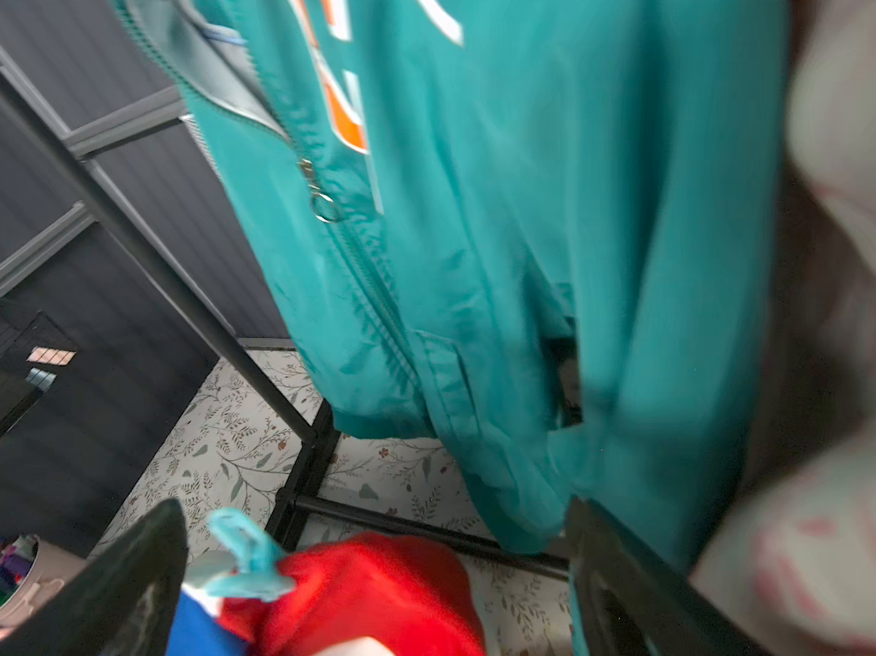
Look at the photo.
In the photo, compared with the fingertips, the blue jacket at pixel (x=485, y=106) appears higher.
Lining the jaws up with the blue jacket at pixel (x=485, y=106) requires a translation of 2.8 centimetres to the right and 7.8 centimetres up.
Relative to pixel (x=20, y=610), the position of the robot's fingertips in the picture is higher.
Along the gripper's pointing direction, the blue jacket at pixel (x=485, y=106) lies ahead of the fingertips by 6.4 centimetres.
